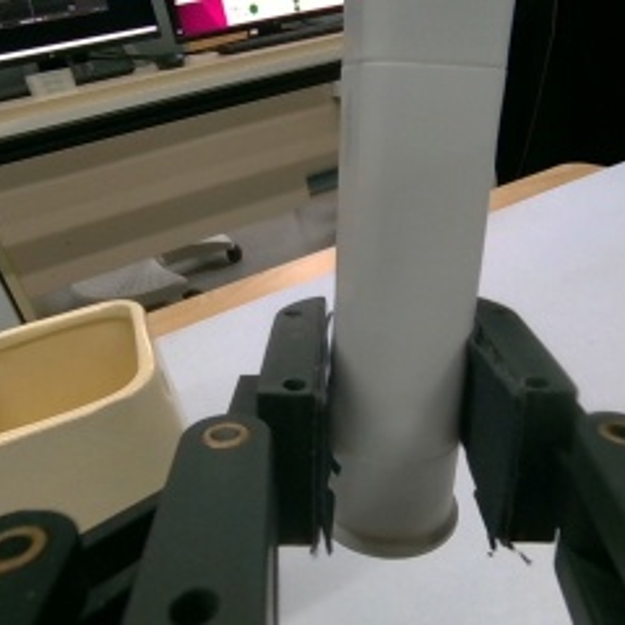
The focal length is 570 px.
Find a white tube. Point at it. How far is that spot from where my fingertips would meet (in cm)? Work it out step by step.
Where the fingertips would meet: at (382, 350), depth ~ 11.4 cm
White tube: at (423, 71), depth ~ 7.7 cm
Forward = object depth - fingertip depth = 7.7 - 11.4 = -3.7 cm
Right of the fingertips ~ 0.3 cm
Down from the fingertips ~ -4.0 cm
Total distance = sqrt(forward**2 + right**2 + down**2) = sqrt((-3.7)**2 + 0.3**2 + (-4.0)**2) = 5.5 cm
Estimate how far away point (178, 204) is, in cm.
144.1
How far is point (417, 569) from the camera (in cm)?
23.0
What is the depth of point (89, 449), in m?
0.174
